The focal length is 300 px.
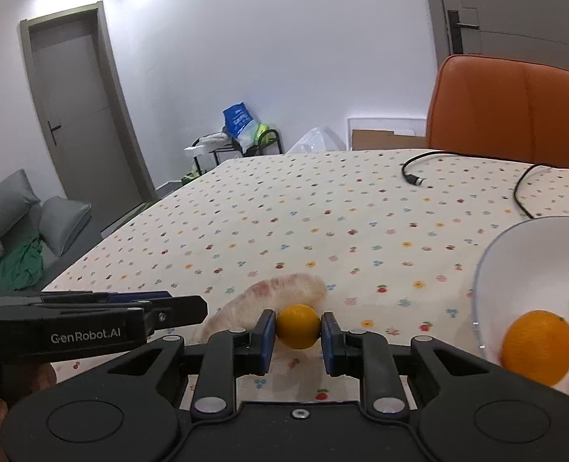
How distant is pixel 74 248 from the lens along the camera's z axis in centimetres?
128.3

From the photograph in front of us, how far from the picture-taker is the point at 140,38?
197.1 cm

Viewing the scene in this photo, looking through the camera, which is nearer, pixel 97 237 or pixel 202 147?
pixel 97 237

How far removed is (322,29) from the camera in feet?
4.532

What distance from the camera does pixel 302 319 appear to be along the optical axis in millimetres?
126

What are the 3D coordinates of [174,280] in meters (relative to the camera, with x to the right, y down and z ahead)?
(-0.101, 0.044, 0.264)

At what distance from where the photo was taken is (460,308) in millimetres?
165

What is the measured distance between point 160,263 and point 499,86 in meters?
0.594

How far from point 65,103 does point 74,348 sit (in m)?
2.718

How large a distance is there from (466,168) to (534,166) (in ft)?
0.335

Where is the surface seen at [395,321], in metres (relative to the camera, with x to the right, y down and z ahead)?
(0.068, 0.055, 0.172)

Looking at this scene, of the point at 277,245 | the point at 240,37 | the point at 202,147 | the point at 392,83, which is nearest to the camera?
the point at 277,245

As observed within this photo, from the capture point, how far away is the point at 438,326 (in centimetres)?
15.9

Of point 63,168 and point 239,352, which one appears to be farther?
point 63,168

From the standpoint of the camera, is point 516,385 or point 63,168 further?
point 63,168

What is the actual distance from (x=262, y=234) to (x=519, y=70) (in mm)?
569

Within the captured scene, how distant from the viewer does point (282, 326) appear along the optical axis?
5.04 inches

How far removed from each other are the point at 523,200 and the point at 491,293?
0.196m

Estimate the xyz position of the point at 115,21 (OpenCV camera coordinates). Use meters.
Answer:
(-1.505, -1.849, 1.884)

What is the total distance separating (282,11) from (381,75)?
2.267 feet

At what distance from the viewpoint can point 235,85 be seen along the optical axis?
1.842m

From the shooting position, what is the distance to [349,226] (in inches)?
10.84

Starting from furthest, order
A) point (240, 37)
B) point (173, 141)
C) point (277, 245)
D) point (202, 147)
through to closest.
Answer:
1. point (173, 141)
2. point (202, 147)
3. point (240, 37)
4. point (277, 245)
